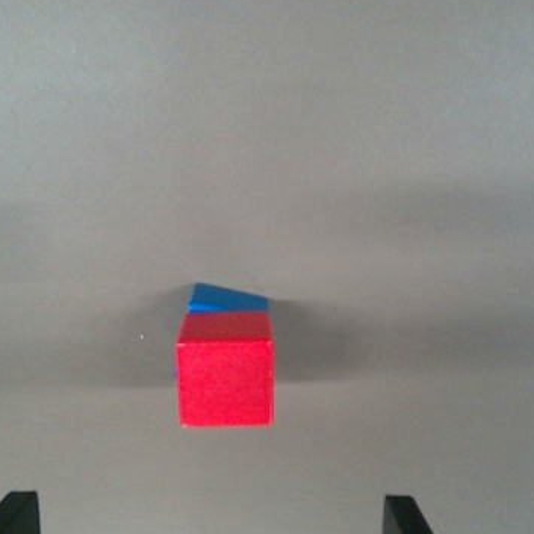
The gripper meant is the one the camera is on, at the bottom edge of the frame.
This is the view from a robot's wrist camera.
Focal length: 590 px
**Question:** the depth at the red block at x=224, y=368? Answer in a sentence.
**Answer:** The depth at the red block at x=224, y=368 is 0.301 m.

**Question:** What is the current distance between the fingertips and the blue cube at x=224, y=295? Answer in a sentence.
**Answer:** Distance from the claw tips to the blue cube at x=224, y=295 is estimated at 0.219 m.

